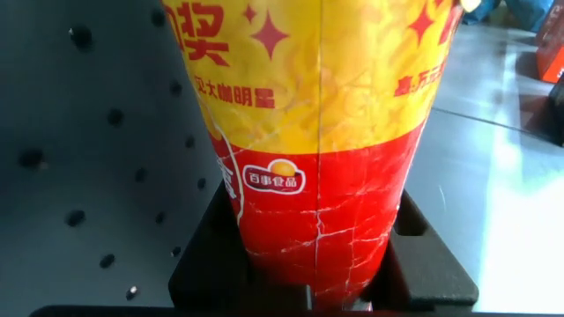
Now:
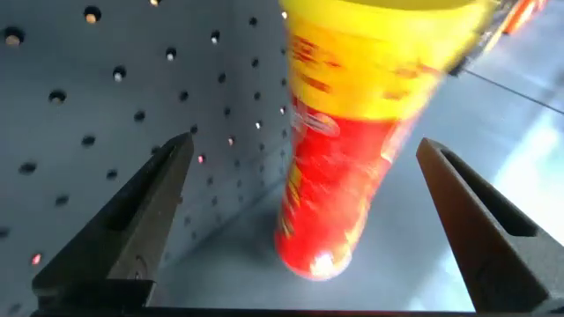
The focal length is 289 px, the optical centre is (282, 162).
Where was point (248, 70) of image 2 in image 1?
[181, 154]
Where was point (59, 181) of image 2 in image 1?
out of view
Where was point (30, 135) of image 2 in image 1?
out of view
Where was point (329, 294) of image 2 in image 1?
out of view
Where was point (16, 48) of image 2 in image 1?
out of view
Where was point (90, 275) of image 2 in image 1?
on the gripper
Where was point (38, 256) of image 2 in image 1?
out of view
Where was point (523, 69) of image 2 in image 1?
[461, 93]
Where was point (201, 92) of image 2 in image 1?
[109, 205]
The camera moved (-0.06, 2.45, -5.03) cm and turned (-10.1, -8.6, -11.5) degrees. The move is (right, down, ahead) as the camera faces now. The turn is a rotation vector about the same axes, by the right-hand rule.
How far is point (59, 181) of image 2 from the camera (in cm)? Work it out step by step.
In image 1: out of view, so can't triangulate
Depth ≈ 13.1 cm
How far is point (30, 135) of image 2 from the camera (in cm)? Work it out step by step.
In image 1: out of view, so can't triangulate
Depth ≈ 11.2 cm
